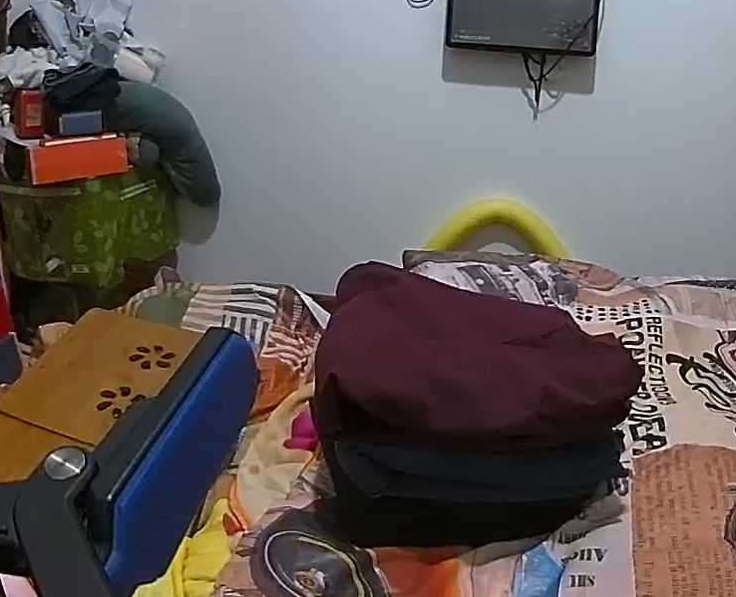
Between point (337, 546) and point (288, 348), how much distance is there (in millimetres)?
684

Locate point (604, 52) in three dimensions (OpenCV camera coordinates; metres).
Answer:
(0.613, -0.639, 1.419)

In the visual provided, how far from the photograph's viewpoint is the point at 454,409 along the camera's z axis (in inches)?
17.93

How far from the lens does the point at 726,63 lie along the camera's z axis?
1.34 metres

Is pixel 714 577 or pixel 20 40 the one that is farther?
pixel 20 40

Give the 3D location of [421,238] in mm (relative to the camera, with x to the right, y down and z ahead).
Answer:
(153, -172, 1750)

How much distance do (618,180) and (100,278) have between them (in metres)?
1.43

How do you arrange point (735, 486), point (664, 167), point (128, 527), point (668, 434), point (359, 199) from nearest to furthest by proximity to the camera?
1. point (128, 527)
2. point (735, 486)
3. point (668, 434)
4. point (664, 167)
5. point (359, 199)

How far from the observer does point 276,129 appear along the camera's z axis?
173.3 centimetres

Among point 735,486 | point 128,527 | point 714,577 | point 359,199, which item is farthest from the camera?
point 359,199

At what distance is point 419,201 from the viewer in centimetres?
170.9

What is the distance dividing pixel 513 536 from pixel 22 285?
1.64 m

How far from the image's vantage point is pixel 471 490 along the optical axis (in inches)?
19.72

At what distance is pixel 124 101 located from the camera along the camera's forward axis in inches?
58.47

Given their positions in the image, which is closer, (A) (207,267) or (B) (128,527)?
(B) (128,527)

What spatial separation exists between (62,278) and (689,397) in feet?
4.99

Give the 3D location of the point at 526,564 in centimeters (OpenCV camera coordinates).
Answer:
(12.4, 24.2, 49.6)

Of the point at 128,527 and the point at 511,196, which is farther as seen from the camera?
the point at 511,196

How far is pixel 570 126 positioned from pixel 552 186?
0.18 meters

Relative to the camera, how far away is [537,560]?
496 millimetres

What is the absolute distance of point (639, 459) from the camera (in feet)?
1.92

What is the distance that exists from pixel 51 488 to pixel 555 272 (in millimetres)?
971

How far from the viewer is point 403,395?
17.87 inches
